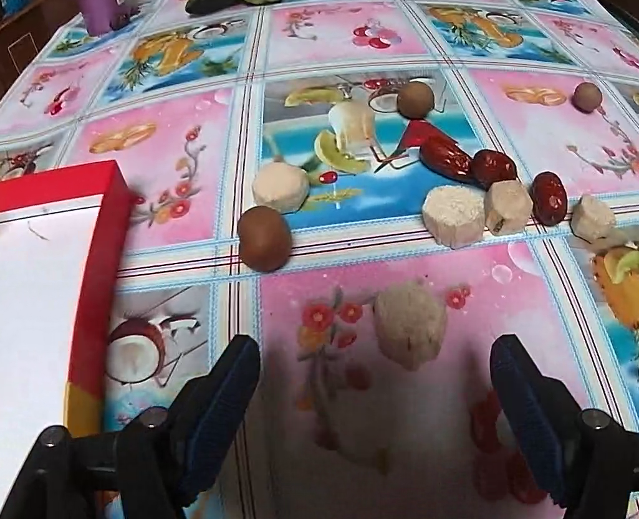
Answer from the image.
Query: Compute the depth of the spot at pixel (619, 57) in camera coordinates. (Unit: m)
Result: 0.259 m
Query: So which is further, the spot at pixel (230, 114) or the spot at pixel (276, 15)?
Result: the spot at pixel (276, 15)
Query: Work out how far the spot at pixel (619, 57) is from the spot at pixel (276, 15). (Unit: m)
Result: 0.348 m
